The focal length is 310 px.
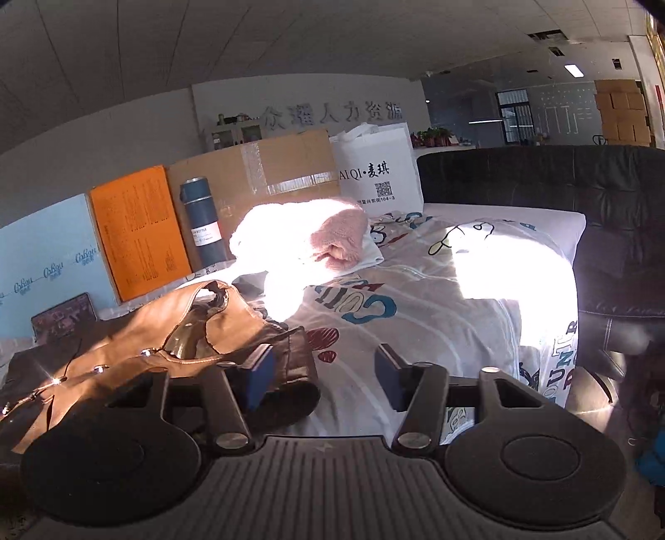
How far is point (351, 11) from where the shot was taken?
2.310 metres

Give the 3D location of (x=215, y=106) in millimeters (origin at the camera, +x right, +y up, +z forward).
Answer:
(-1439, 2304, 3560)

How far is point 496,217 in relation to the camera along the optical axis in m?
0.685

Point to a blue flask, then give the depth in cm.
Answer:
(204, 224), 63.0 cm

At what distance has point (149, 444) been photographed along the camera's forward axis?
0.162ft

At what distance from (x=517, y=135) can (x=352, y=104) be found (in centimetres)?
322.5

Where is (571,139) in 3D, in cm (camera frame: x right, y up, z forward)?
(431.9, 240.5, 372.0)

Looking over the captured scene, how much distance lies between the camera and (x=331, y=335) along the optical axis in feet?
0.993

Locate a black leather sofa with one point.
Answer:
[603,233]

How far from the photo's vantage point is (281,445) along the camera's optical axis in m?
0.057

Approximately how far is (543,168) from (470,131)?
4949 mm

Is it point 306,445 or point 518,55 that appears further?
point 518,55

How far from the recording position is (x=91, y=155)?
291.5cm

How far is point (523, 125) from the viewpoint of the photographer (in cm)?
444.1

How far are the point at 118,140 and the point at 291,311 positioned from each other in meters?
4.123

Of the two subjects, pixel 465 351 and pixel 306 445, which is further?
pixel 465 351

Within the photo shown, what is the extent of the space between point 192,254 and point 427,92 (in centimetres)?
614.3

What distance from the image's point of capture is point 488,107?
185.19 inches

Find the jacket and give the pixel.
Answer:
(137, 353)

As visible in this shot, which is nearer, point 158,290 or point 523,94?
point 158,290
